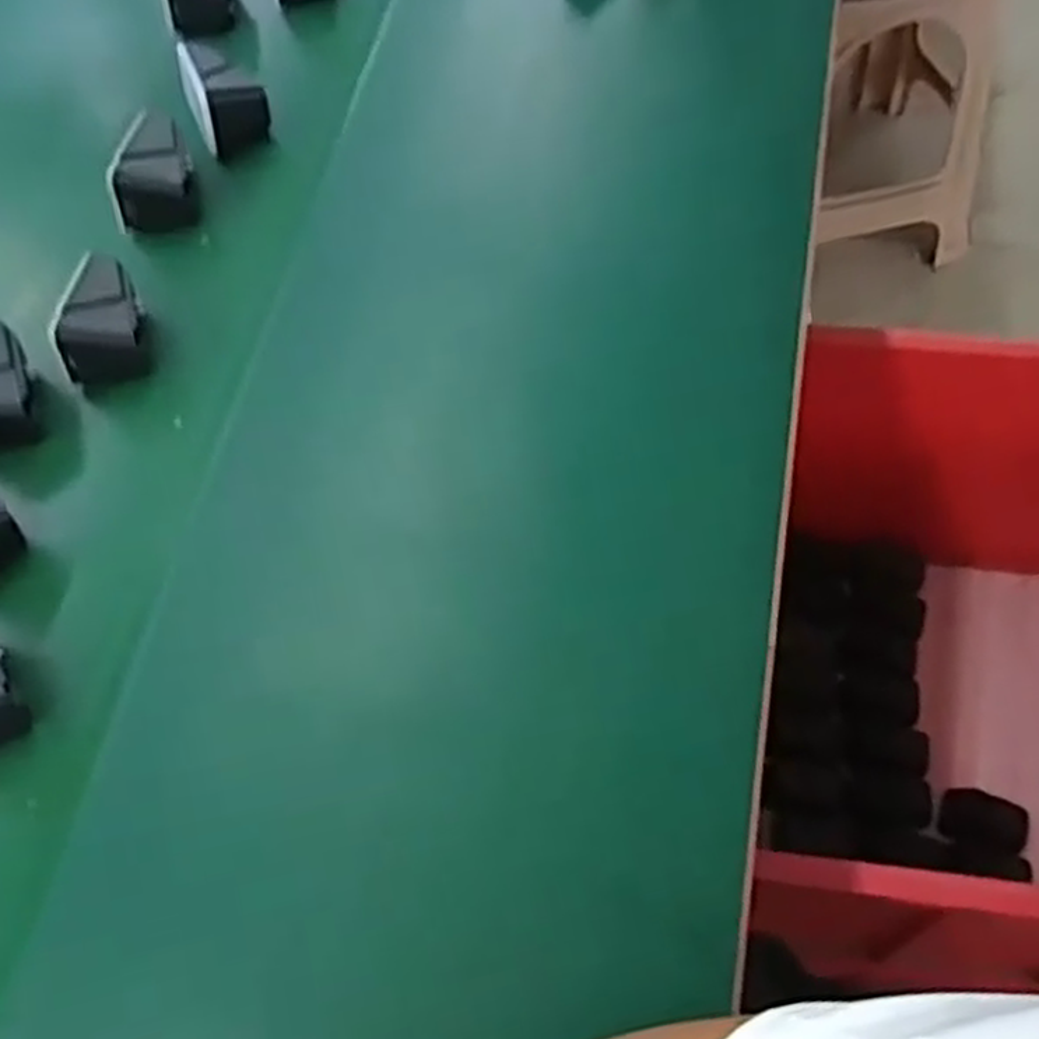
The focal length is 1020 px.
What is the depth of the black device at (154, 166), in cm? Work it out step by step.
Endpoints: (151, 110), (151, 236)
Real size ≈ 7.6 cm
Apparent size = 236 − 110 = 126 px
Depth = focal length × real size / apparent size = 1020 × 7.6 / 126 = 61.5 cm
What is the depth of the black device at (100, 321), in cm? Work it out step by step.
Endpoints: (100, 253), (100, 388)
Real size ≈ 7.4 cm
Apparent size = 388 − 253 = 135 px
Depth = focal length × real size / apparent size = 1020 × 7.4 / 135 = 55.9 cm
